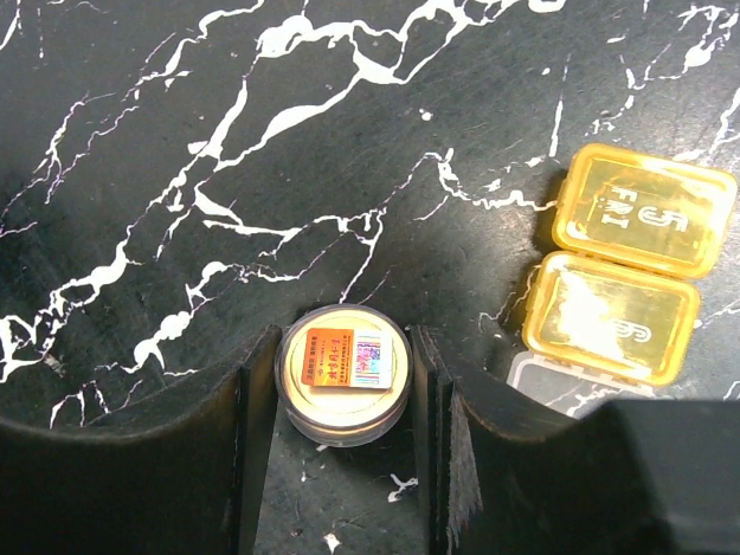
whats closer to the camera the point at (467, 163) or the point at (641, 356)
The point at (641, 356)

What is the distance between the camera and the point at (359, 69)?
15.7 centimetres

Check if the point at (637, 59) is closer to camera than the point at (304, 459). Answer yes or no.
Yes

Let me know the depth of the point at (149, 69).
17.1 centimetres

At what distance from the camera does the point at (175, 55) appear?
16.9 centimetres

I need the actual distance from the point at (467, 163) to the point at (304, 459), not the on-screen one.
11.6 centimetres

